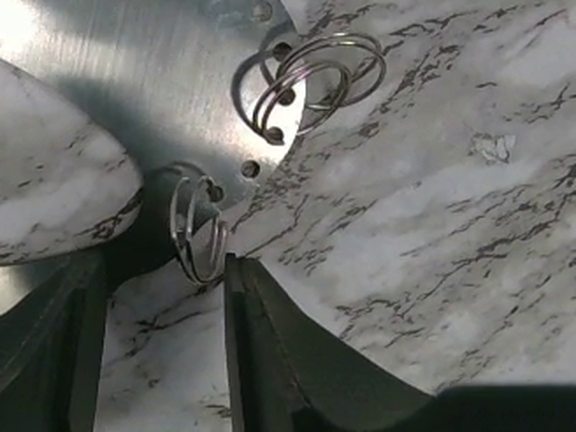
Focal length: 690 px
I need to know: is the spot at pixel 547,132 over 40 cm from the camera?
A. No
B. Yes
A
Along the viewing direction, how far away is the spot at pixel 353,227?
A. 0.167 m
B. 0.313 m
A
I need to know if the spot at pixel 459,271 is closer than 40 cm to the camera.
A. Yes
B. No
A
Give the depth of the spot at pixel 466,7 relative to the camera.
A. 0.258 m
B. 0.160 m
B
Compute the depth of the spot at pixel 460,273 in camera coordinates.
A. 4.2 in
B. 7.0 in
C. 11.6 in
B
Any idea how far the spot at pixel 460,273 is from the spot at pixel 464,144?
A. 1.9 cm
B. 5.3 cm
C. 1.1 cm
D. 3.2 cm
D
